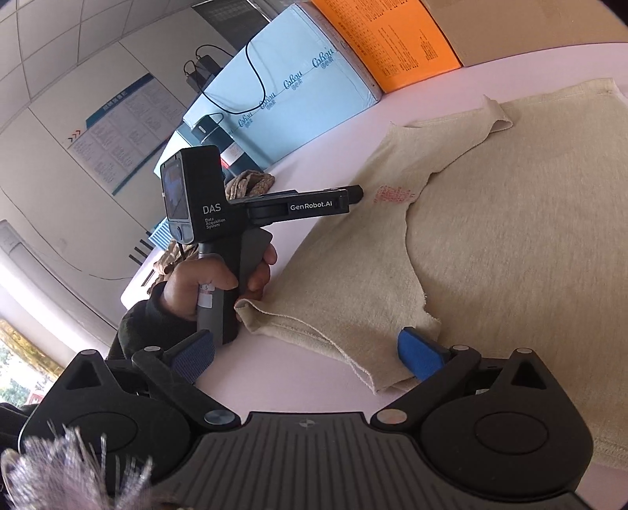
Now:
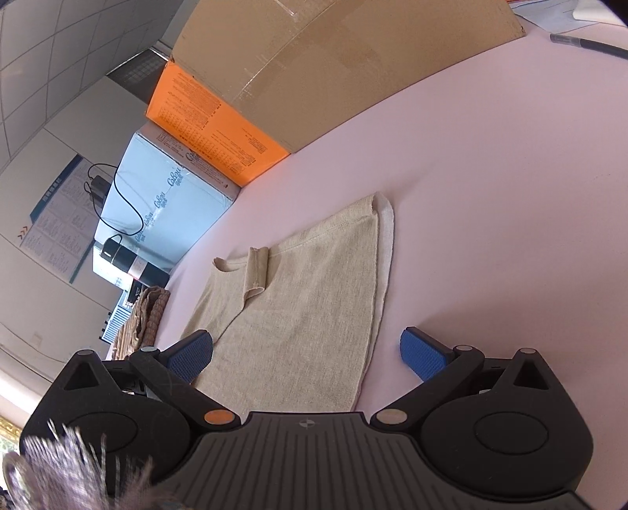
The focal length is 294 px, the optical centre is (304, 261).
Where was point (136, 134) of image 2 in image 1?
[294, 6]
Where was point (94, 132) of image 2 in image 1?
[170, 55]
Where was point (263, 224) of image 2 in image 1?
[458, 101]
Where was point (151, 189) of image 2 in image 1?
[286, 66]
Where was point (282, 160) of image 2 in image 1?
[449, 71]
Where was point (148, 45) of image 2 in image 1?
out of view
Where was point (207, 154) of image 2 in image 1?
[362, 49]
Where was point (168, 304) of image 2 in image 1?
[270, 192]
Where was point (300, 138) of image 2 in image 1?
[479, 54]
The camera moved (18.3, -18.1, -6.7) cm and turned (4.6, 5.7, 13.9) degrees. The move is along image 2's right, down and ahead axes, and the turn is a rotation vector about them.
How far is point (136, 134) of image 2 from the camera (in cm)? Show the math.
Same point in image 1: (294, 6)
Lens distortion: too large to triangulate
Estimated depth ≈ 51.7 cm
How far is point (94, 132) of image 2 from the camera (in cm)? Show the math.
Same point in image 1: (170, 55)
Lens distortion: too large to triangulate
Estimated depth ≈ 252.8 cm
